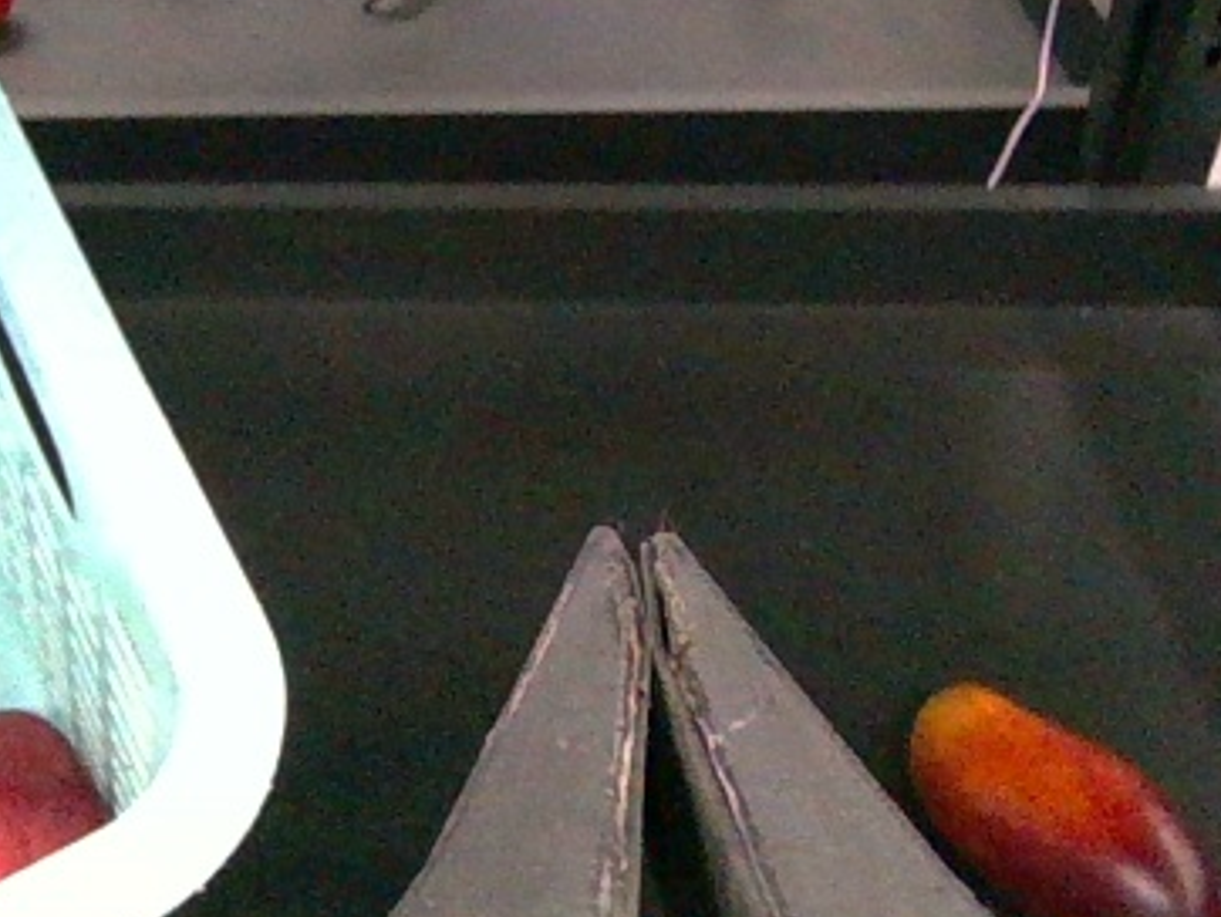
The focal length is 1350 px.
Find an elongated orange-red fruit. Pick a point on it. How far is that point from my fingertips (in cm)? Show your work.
Where the fingertips would meet: at (629, 580), depth ≈ 10.0 cm
Elongated orange-red fruit: at (1064, 820), depth ≈ 47.1 cm
Forward = object depth - fingertip depth = 47.1 - 10.0 = 37.1 cm
Right of the fingertips ≈ 18.3 cm
Down from the fingertips ≈ 16.9 cm
Total distance = √(forward² + right² + down²) = √(37.1² + 18.3² + 16.9²) = 44.7 cm
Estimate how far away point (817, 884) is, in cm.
6.5
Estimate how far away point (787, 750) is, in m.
0.075
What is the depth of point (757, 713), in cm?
7.8
